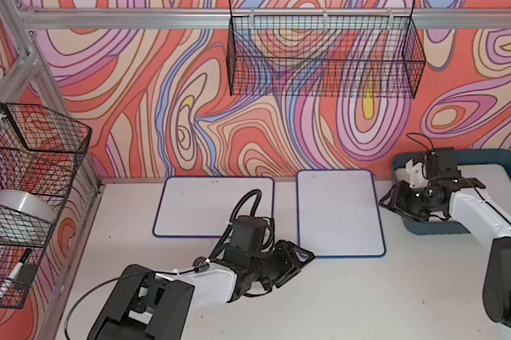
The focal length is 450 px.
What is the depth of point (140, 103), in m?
1.08
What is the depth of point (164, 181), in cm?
122.6
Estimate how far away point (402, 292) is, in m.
1.01
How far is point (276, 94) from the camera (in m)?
1.08
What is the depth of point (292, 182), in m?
1.24
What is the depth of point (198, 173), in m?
1.25
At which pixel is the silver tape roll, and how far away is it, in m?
(10, 217), 0.709 m
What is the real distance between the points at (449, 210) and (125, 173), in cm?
86.6
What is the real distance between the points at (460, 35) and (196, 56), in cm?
57.6
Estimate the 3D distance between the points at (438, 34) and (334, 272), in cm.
57.2
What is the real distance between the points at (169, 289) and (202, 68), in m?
0.64
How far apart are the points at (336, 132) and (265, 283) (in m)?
0.46
